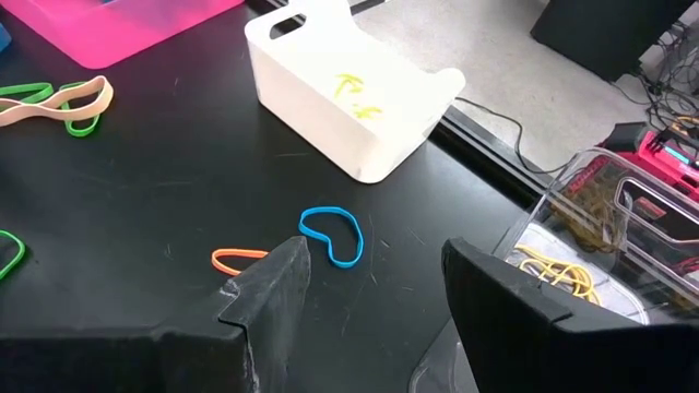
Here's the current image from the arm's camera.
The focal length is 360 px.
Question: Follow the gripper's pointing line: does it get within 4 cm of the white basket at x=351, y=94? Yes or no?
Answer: yes

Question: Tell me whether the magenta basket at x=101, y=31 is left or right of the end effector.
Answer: From what I can see, left.

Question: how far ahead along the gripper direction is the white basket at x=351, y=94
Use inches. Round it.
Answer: Approx. 13 in.

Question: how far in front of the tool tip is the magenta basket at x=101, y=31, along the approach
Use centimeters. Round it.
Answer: Approximately 29 cm.

